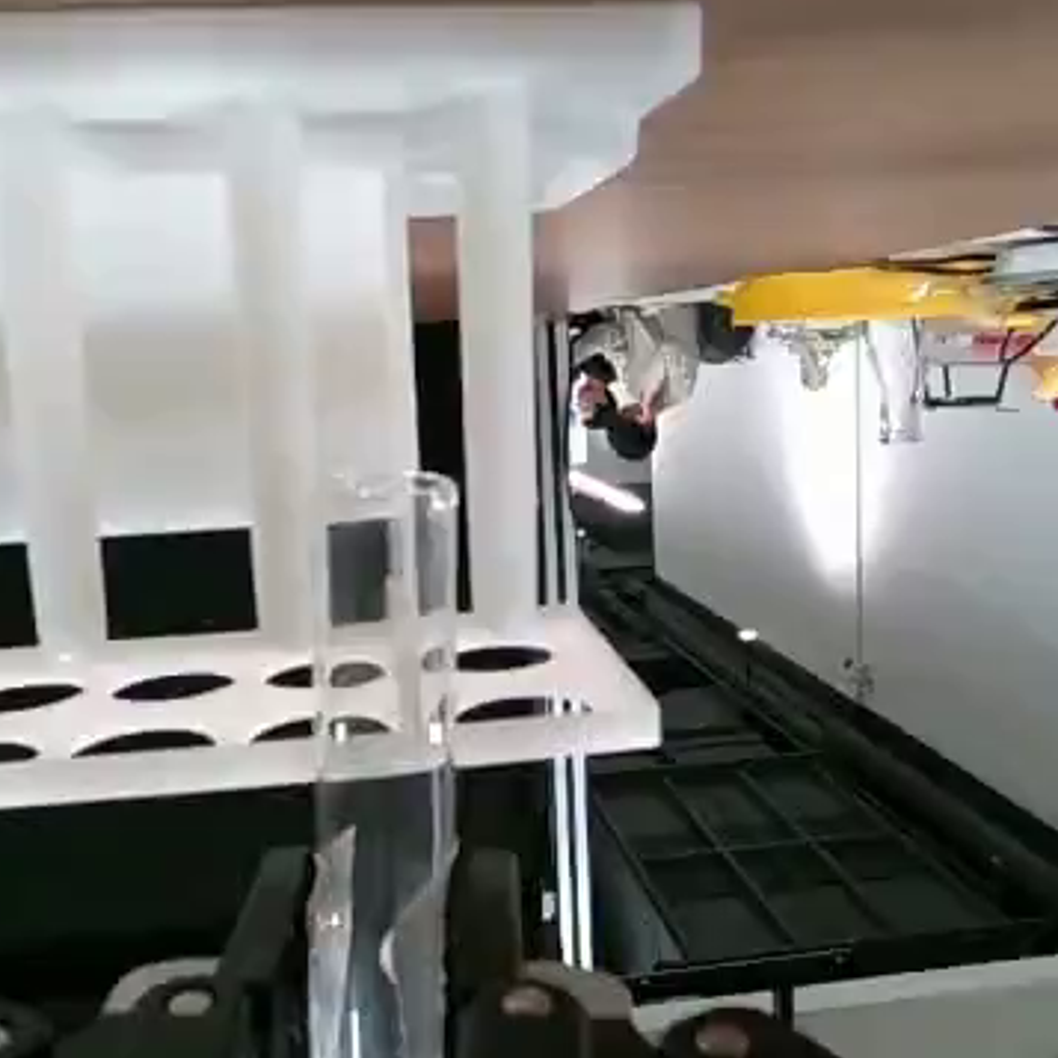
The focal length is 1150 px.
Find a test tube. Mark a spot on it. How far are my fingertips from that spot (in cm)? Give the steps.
Where the fingertips would meet: at (395, 910), depth ~ 15.6 cm
Test tube: at (386, 597), depth ~ 13.4 cm
Ahead = object depth - fingertip depth = 13.4 - 15.6 = -2.2 cm
Right of the fingertips ~ 0.0 cm
Down from the fingertips ~ -4.4 cm
Straight-line distance = sqrt(ahead**2 + right**2 + down**2) = sqrt((-2.2)**2 + 0.0**2 + (-4.4)**2) = 4.9 cm
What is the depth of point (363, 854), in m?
0.138
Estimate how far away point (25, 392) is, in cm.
14.2
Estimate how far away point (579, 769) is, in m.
1.444
